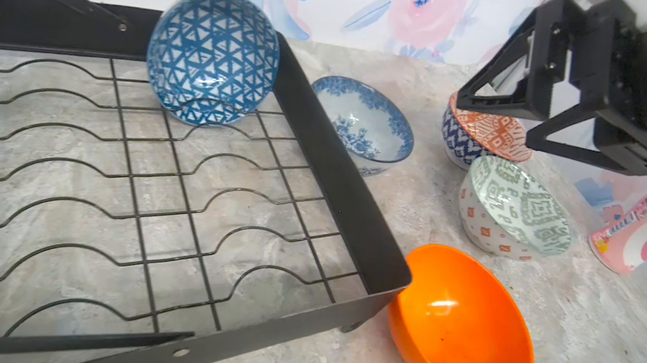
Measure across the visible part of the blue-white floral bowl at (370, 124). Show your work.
Real span: about 10.6 cm
Opposite edges: (343, 77), (393, 164)
Span in the image = sqrt((393 - 343)^2 + (164 - 77)^2) = 100 px
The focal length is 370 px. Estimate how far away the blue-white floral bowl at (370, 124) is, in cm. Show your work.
Distance from the camera = focal length * real span / span in the image = 370 * 10.6 / 100 = 39.2 cm
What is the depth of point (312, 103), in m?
0.34
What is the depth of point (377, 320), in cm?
31.3
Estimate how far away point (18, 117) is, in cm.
29.8
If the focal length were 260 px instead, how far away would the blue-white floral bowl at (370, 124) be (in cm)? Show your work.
Distance from the camera = focal length * real span / span in the image = 260 * 10.6 / 100 = 27.6 cm
